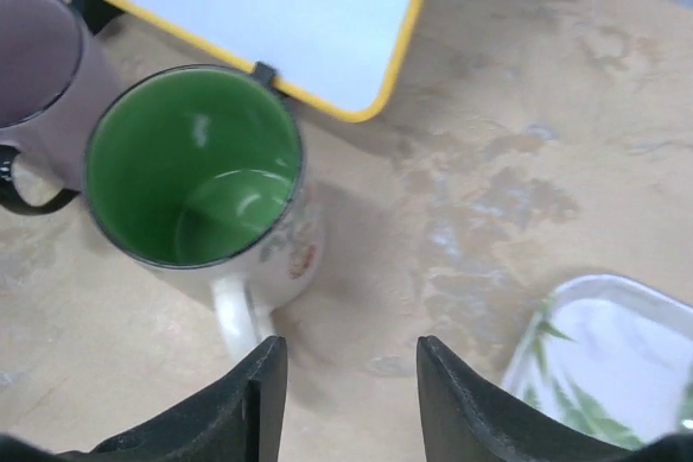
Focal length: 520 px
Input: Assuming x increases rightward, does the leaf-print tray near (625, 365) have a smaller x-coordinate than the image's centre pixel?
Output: no
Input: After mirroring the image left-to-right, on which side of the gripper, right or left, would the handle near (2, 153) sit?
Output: right
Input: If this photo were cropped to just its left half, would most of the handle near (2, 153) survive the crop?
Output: yes
